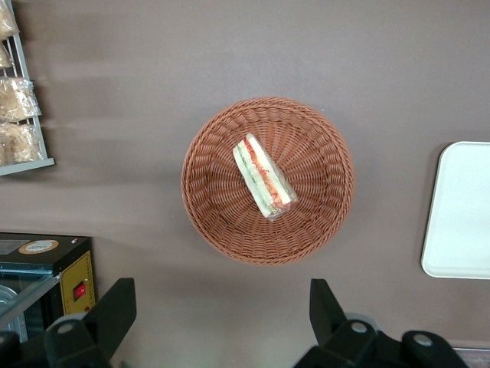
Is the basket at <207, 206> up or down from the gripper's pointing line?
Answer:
Down.
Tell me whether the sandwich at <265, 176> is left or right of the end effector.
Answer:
Right.
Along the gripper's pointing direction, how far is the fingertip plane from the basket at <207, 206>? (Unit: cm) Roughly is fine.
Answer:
About 39 cm.
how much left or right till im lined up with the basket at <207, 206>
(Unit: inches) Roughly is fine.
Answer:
Left: 2 in.
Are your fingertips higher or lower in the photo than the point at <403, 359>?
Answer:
Higher.
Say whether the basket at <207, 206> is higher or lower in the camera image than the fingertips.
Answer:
Higher.
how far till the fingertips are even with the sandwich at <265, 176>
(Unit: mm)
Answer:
About 302 mm.
